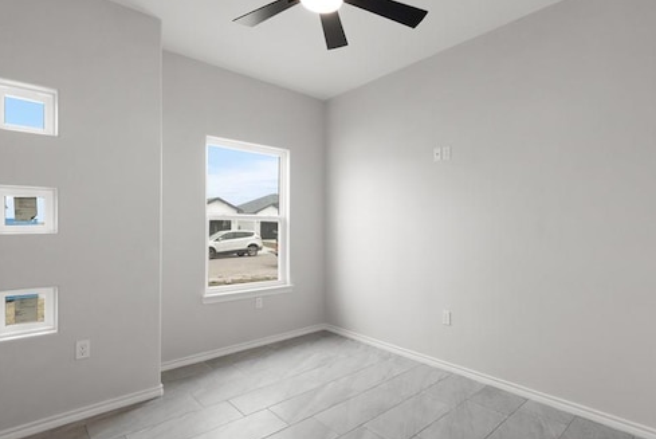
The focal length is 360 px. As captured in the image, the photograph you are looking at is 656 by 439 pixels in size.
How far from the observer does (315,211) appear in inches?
177

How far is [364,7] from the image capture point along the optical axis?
1993 millimetres

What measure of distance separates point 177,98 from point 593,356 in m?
4.00

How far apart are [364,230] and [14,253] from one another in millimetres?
2822

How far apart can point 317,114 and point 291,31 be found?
154cm

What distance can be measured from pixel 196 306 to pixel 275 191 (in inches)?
60.4

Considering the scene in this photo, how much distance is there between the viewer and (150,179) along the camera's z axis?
294 centimetres

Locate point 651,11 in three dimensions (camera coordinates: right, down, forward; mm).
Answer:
(1955, -1256, 1953)

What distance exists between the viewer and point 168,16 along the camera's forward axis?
2.93 meters

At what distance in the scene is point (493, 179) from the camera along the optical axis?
276 centimetres

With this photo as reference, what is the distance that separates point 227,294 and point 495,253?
2620 mm

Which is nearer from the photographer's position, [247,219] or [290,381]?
[290,381]

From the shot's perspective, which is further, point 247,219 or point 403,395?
point 247,219

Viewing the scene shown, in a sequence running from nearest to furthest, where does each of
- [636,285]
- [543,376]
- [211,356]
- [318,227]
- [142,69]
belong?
[636,285], [543,376], [142,69], [211,356], [318,227]

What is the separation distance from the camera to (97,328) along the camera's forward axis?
8.87 feet

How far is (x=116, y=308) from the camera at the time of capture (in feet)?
9.12

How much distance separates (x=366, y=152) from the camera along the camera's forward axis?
3.97 m

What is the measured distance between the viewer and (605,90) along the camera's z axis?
2.14 m

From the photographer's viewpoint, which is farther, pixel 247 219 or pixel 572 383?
pixel 247 219

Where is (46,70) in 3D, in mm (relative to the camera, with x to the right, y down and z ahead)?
(-1813, -970, 2569)

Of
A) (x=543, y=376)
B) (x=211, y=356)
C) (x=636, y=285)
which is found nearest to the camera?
(x=636, y=285)

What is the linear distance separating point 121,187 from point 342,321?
267 cm

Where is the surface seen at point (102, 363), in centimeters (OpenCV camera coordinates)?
(-158, 102, 272)
